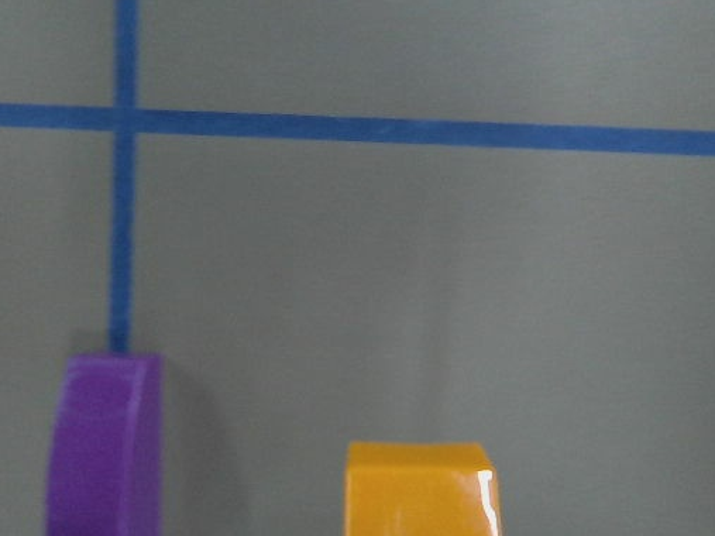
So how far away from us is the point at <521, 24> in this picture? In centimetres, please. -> 26.6 cm
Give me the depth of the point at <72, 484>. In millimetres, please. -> 242 mm
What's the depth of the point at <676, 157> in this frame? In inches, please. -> 10.3 in
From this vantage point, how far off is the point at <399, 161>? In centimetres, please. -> 27.0 cm
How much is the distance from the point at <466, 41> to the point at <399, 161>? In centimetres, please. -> 5.5 cm
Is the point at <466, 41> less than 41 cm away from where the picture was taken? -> Yes
